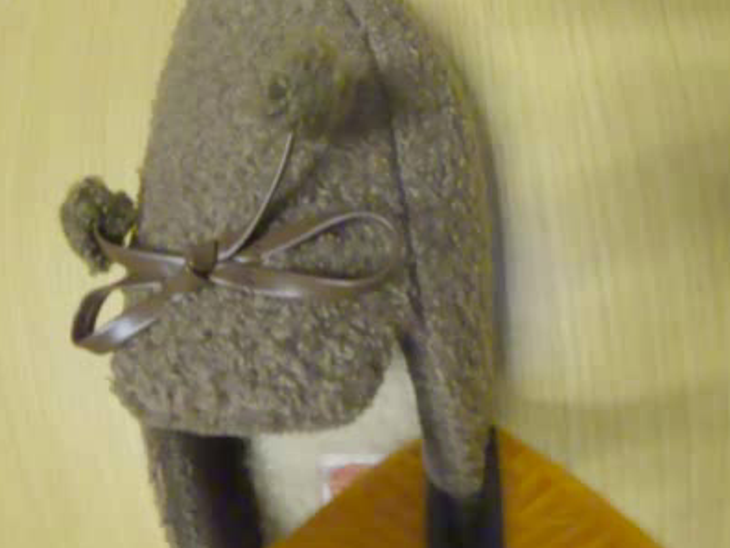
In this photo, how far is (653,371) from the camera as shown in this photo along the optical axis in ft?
0.553

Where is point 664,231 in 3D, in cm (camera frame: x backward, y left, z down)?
(-17.0, -9.2, -1.4)

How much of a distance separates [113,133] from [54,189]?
0.122ft

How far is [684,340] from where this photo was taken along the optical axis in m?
0.167

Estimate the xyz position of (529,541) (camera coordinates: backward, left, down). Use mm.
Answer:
(-98, -27, 57)

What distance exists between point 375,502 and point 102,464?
14.6cm

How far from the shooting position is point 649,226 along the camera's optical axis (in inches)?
6.74

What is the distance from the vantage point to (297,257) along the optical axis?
0.122 metres

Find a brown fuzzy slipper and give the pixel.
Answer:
(306, 226)

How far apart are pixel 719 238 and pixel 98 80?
23.9 cm

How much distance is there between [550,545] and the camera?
0.096 metres

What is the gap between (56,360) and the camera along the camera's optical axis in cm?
21.9

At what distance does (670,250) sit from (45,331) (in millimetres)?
232

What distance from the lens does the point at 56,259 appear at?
219 mm

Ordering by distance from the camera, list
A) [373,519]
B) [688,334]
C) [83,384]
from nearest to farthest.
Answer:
[373,519] → [688,334] → [83,384]

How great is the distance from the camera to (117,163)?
21.2cm

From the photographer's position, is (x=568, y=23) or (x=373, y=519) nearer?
(x=373, y=519)

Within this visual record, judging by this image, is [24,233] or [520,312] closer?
[520,312]
